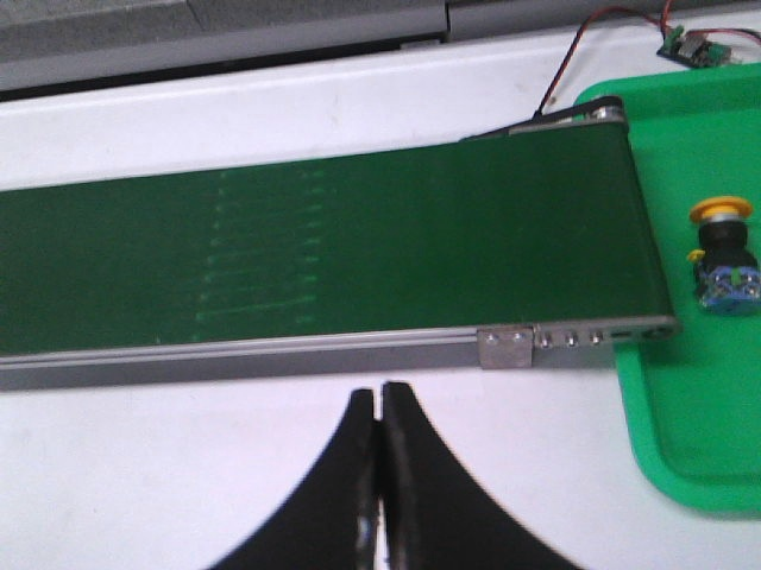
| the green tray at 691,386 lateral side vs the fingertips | right |
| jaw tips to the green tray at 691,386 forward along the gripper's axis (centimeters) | 23 |
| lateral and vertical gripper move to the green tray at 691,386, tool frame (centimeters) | 19 right, 13 down |
